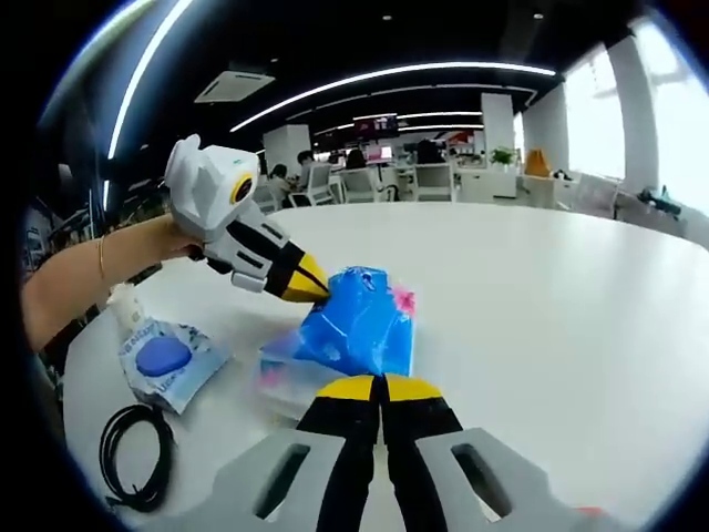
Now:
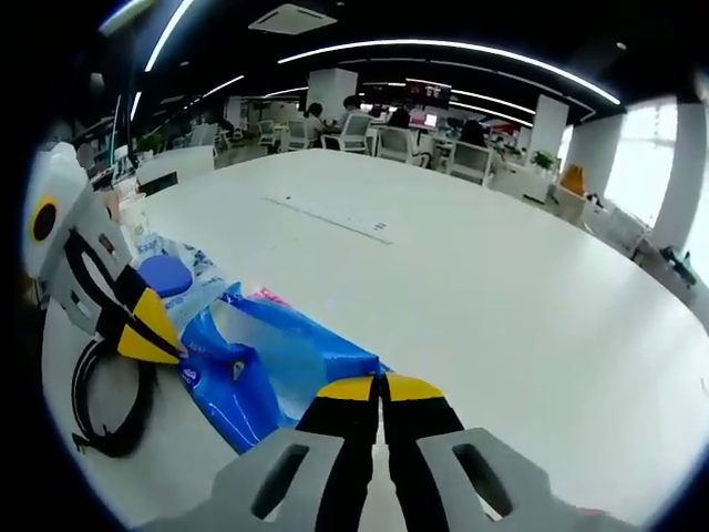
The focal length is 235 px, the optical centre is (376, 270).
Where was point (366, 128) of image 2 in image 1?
[327, 176]
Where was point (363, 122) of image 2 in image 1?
[324, 171]
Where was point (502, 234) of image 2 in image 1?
[473, 240]
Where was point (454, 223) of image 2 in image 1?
[424, 245]
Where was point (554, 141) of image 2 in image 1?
[507, 134]
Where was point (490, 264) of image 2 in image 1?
[465, 273]
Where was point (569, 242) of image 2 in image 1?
[548, 225]
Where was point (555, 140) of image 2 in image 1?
[508, 132]
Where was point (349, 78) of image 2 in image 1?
[301, 131]
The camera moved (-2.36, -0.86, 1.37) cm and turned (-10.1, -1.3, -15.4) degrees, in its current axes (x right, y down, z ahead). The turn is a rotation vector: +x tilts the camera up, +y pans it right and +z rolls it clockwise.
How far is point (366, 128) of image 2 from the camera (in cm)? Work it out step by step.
Match in image 1: (327, 176)
Lens distortion: too large to triangulate
Depth ≈ 236.0 cm
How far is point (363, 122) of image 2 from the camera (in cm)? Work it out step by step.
Match in image 1: (324, 171)
Lens distortion: too large to triangulate
Depth ≈ 229.7 cm
